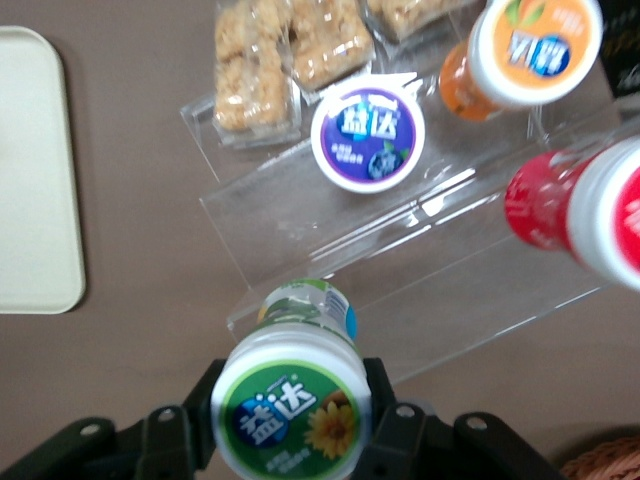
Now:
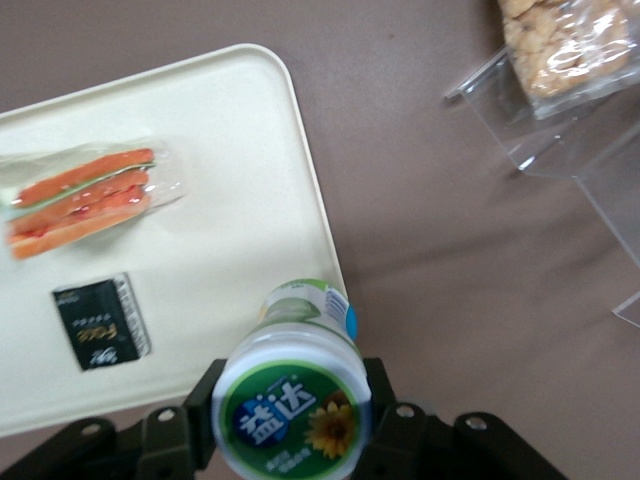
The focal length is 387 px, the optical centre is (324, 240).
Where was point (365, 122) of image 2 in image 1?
[123, 118]
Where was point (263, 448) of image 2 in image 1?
moved
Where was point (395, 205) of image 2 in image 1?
[137, 194]
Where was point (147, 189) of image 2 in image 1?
out of view
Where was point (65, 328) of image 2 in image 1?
out of view
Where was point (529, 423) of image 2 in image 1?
hidden
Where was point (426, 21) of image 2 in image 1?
[183, 47]
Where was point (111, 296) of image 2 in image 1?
out of view
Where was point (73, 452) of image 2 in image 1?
on the gripper
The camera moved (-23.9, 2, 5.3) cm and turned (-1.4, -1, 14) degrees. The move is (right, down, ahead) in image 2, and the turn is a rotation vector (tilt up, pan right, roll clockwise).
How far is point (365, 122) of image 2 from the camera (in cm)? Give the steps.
In image 1: (123, 118)
Lens distortion: small
Corrected for the turn = (123, 118) rotated by (1.4, 1, -14) degrees = (106, 160)
Shift in x = 106 - 365 = -259 px
Pixels from centre = 106 - 324 = -218 px
Depth = (focal length * move right - pixels from centre * move ahead) / shift = (387 * (-23.9) - (-218) * 5.3) / (-259) = (-9249.3 - (-1155.4)) / (-259) = -8093.9 / (-259) = 31.3 cm
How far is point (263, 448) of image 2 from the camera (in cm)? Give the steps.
In image 1: it moved, so can't triangulate
Depth by eye: about 12.4 cm
